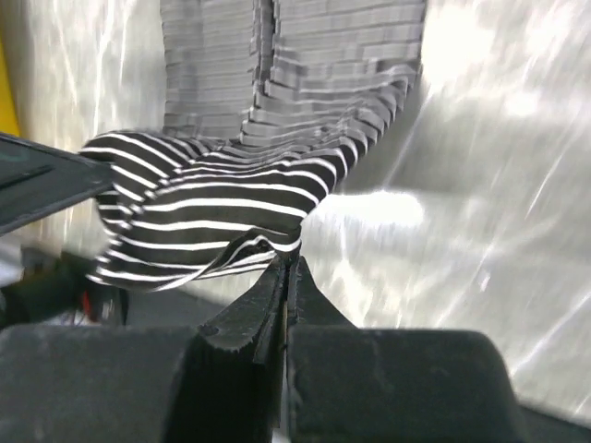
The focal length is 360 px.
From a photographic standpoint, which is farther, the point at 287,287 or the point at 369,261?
the point at 369,261

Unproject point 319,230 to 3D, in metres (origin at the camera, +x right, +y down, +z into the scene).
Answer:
(0.012, 0.008, 0.264)

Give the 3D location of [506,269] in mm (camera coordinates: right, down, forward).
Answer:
(119, 29, 211)

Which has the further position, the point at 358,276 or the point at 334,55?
the point at 358,276

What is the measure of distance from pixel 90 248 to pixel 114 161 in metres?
0.233

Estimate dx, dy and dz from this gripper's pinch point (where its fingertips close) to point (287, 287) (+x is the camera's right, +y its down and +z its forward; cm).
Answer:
(0.1, 0.2, -4.2)

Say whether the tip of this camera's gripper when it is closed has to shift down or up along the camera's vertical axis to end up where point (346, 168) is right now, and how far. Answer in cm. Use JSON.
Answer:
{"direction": "up", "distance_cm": 4.3}

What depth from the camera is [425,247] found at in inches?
9.08

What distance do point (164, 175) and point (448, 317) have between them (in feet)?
0.662

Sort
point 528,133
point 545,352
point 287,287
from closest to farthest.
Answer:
point 287,287
point 528,133
point 545,352

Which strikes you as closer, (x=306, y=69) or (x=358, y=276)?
(x=306, y=69)

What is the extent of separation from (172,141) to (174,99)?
0.238 ft

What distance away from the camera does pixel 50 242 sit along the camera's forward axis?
452 millimetres

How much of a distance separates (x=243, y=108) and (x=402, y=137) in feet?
0.380

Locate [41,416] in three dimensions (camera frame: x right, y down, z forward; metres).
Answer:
(-0.021, 0.016, 0.029)

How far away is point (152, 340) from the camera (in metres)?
0.033

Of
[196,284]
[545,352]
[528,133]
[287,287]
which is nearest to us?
[287,287]

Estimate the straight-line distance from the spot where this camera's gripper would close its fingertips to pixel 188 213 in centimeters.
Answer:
7.6

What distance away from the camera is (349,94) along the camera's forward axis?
226 mm

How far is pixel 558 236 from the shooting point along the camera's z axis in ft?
0.638

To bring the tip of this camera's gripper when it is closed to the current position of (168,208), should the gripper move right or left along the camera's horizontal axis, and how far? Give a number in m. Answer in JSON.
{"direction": "left", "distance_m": 0.071}

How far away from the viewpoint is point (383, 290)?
25.2 centimetres

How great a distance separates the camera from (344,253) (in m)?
0.259

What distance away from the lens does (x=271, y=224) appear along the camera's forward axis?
0.168 metres

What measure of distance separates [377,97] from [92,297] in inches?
15.39

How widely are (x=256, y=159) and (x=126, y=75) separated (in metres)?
0.184

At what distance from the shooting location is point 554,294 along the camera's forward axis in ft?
0.664
